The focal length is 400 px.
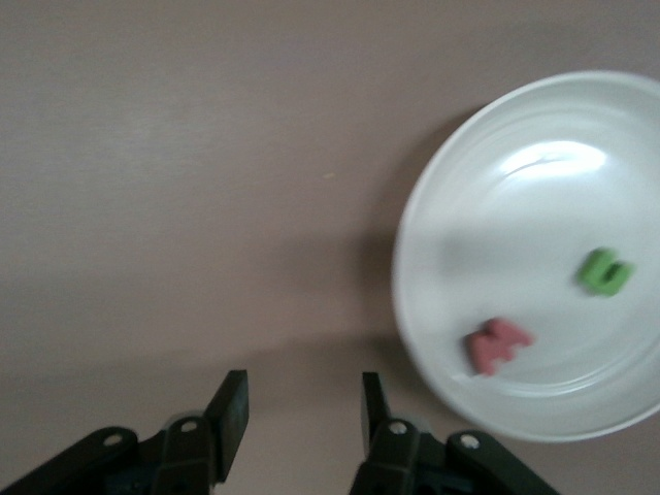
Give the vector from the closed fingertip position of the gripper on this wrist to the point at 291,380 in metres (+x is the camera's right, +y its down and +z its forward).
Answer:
(-0.014, 0.018, 0.073)

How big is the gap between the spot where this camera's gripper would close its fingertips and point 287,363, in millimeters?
74

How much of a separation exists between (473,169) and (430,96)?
47mm

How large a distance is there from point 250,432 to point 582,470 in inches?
8.38

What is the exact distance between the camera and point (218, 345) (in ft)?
0.761

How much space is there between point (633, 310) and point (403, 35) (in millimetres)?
210

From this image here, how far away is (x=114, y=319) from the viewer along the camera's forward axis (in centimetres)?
22.7

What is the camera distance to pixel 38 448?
0.234 m

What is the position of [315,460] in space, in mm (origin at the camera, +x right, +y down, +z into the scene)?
(-11, 130, 244)

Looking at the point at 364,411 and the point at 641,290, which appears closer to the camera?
the point at 364,411

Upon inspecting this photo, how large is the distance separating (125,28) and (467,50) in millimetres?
184

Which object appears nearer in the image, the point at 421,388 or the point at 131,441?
the point at 131,441

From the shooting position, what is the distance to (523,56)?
0.220m

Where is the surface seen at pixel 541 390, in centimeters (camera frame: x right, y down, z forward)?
(12.5, 8.4, 23.7)

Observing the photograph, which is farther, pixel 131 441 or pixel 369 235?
pixel 369 235

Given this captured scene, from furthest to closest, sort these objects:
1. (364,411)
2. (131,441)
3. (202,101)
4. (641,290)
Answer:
(641,290) > (202,101) > (364,411) > (131,441)

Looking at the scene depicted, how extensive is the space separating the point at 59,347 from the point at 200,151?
0.139 metres

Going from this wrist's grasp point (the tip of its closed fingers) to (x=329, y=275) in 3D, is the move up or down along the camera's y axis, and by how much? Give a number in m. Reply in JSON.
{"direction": "up", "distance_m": 0.044}

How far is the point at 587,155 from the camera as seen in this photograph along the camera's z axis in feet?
0.726

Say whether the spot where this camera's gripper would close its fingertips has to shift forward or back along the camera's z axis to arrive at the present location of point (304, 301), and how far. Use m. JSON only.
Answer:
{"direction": "forward", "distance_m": 0.067}

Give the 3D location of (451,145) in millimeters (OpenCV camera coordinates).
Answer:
(59, -52, 199)

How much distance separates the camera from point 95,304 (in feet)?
0.739

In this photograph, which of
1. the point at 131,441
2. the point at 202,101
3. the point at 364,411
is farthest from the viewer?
the point at 202,101

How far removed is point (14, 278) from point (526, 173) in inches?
11.50

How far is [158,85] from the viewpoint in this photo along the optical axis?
21.2 centimetres

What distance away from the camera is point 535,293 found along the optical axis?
0.760 ft

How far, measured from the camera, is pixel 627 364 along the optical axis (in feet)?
0.780
